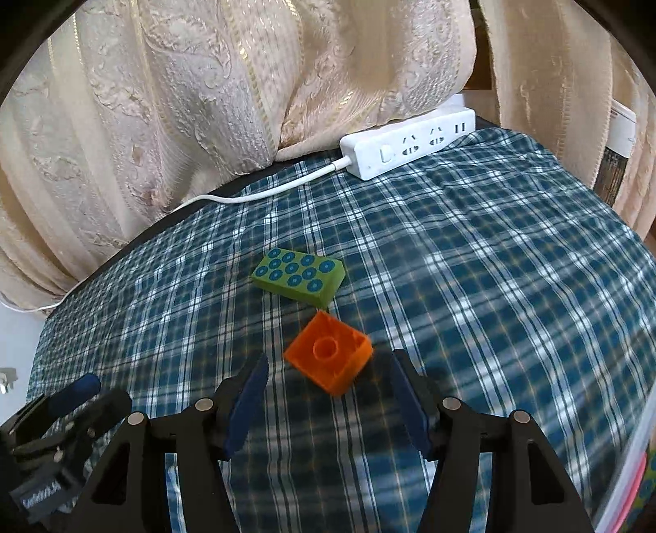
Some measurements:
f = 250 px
Question: After mirroring the image left-to-right, which would appear higher, the orange block located at column 329, row 352 or the white power strip located at column 376, row 150?
1. the white power strip 2. the orange block
Answer: 1.

Question: Using a heat-style depth colormap where near is light and far is dark, would the white power strip located at column 376, row 150 or the orange block located at column 329, row 352 be the darker patch? Pick the orange block located at column 329, row 352 or the white power strip located at column 376, row 150.
1. the white power strip 2. the orange block
Answer: 1.

Question: To get the checked cloth located at column 515, row 291 centred in the shot as soon as possible, should the camera turn left or right?
1. right 2. left
Answer: 1.

Question: A vertical line starts at the photo's centre and slides sideways. To reach a side edge without ever crossing the checked cloth located at column 515, row 291, which way should it slide, left or right?
1. left 2. right
Answer: 1.

